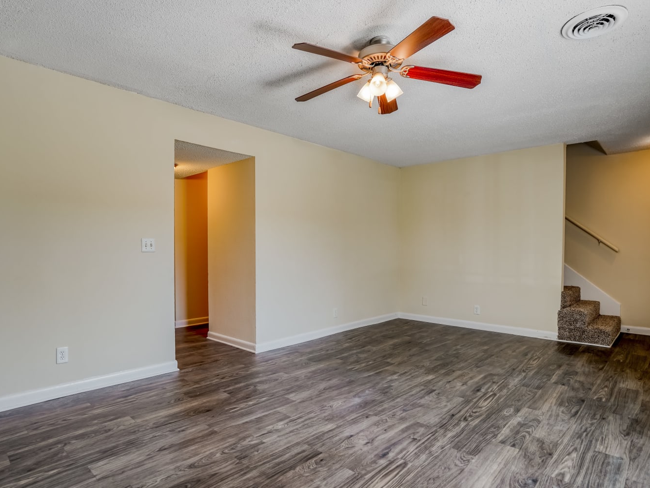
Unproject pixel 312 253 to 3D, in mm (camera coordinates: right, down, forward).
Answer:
(-159, 120, 4648)

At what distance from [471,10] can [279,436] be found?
265cm

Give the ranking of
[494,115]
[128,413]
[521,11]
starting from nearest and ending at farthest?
[521,11] < [128,413] < [494,115]

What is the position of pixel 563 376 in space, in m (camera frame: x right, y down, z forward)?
(2.11, 1.16, 3.27)

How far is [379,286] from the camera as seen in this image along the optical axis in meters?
5.66

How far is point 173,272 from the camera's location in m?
3.44

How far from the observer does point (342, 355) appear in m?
3.87

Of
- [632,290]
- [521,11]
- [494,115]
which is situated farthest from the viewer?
[632,290]

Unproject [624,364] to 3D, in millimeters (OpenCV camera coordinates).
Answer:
(2926, 1173, 3615)

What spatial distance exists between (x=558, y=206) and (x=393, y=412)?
3515 mm

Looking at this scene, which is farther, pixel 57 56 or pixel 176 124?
pixel 176 124

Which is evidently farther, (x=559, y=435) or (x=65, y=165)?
(x=65, y=165)

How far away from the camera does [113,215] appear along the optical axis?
305 cm

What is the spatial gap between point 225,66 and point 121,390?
260 cm

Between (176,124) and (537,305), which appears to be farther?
(537,305)

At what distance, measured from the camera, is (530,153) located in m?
4.77

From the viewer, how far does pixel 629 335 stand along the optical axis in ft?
16.2

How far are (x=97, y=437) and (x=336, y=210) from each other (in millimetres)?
3532

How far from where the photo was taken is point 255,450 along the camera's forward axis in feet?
6.77

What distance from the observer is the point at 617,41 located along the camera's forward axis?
7.48 feet

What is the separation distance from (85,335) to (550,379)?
385 centimetres

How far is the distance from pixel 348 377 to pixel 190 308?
314cm

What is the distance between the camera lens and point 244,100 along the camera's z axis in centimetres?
326
